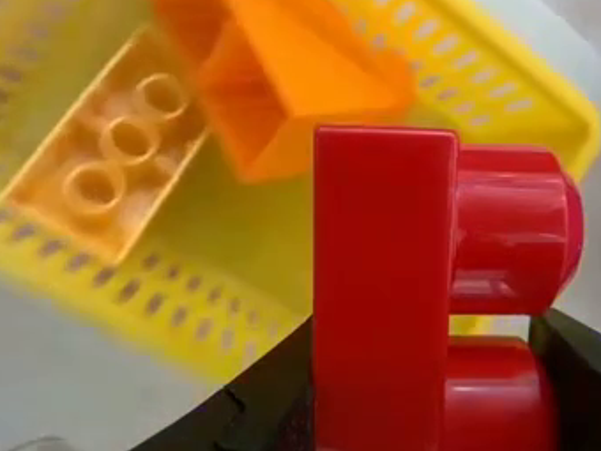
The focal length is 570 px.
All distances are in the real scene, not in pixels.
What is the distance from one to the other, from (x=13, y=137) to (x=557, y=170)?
157 mm

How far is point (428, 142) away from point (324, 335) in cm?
2.9

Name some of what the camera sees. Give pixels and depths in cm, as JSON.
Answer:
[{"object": "red block", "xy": [418, 347], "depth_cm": 7.7}, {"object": "pale orange studded brick", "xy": [106, 154], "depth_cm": 15.9}]

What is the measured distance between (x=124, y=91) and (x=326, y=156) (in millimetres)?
105

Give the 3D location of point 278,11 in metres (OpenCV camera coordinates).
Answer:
(-0.005, -0.053, 0.147)

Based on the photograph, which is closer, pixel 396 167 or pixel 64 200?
pixel 396 167

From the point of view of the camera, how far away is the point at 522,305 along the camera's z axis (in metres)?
0.08

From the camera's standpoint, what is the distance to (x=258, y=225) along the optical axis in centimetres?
19.4

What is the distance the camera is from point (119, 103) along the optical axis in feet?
0.53

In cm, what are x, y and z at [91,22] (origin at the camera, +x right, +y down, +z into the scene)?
(-6.0, -5.9, 18.2)

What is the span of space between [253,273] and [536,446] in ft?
0.41

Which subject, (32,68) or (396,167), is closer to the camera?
(396,167)

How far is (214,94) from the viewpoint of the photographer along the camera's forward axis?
6.25 inches

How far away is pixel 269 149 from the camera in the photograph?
148 millimetres

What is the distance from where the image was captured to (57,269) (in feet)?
0.49

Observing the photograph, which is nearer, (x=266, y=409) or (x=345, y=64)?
(x=266, y=409)

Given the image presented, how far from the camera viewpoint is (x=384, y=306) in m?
0.08

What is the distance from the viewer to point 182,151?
16.4cm
